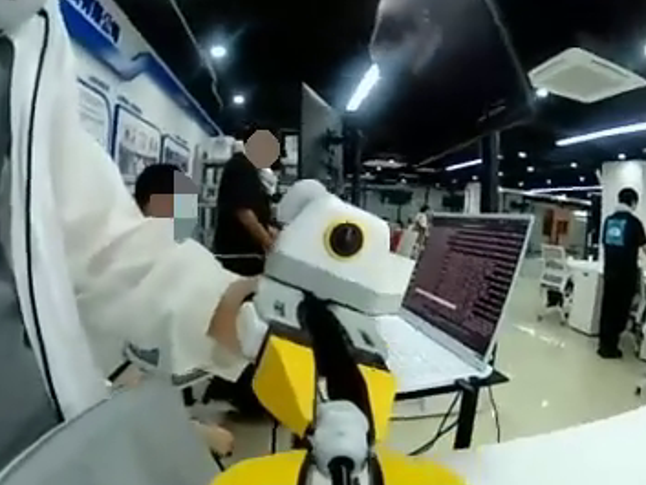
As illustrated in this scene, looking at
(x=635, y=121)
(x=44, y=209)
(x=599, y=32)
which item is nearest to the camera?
(x=44, y=209)

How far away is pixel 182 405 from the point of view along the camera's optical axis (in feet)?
1.198

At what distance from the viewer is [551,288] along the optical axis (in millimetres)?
4049

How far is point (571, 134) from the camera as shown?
4414mm

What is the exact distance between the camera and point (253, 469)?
9.2cm

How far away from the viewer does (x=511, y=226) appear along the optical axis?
0.551 metres

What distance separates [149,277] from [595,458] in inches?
27.96

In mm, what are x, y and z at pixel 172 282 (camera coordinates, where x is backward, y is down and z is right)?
(-325, 33, -134)

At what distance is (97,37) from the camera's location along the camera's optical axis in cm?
169.5

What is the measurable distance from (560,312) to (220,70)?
4.578 m

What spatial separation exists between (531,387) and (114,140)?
3.283m

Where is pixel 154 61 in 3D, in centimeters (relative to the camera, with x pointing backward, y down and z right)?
(-247.5, -138.1, -126.4)

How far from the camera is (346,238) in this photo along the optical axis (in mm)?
245

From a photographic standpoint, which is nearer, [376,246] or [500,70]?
[376,246]

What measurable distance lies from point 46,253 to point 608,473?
78.9cm

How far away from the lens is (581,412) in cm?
188.5

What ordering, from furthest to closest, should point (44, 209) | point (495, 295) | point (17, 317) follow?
1. point (495, 295)
2. point (44, 209)
3. point (17, 317)

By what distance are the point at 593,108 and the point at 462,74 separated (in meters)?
4.592

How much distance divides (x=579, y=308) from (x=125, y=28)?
4856 millimetres

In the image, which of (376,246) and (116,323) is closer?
(376,246)

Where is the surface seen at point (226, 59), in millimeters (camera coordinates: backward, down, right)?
(-3298, -1749, -928)

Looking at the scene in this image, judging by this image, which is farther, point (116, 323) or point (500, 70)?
point (500, 70)

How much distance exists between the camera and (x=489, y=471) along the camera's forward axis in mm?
475
